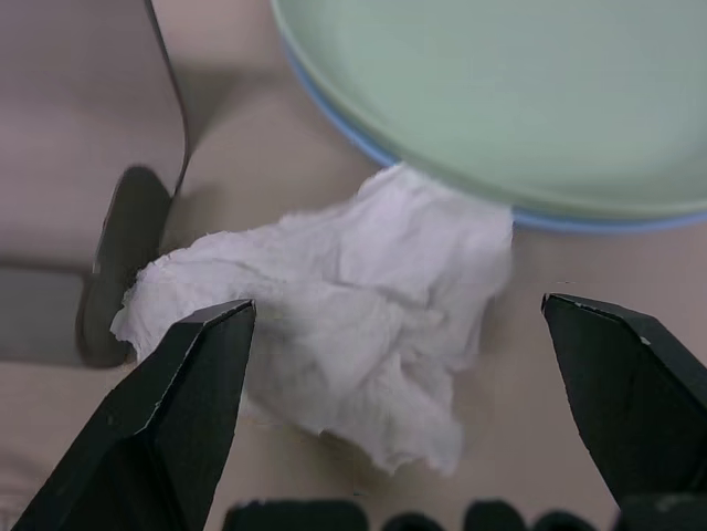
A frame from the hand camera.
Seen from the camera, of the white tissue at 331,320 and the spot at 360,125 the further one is the spot at 360,125.
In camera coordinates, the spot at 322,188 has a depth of 13.5 centimetres.
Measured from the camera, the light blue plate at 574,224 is 11.5 centimetres away.
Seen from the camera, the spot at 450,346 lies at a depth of 10.5 centimetres.
